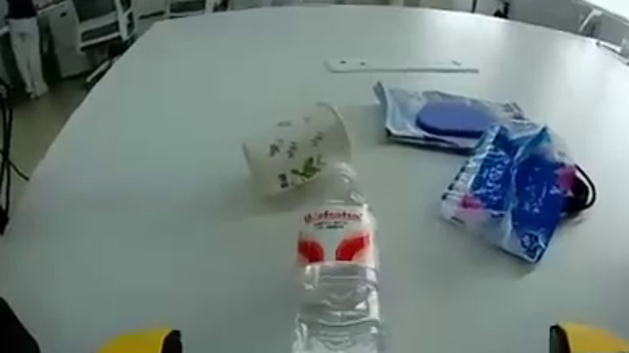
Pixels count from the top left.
length of the paper cup at column 295, row 149 ... 9 cm
required jaw opening for the paper cup at column 295, row 149 ... 6 cm
the paper cup at column 295, row 149 vs the plastic bottle at column 339, row 332 closest ... the plastic bottle
the blue packet at column 511, row 187 depth (from camera) ... 28 cm
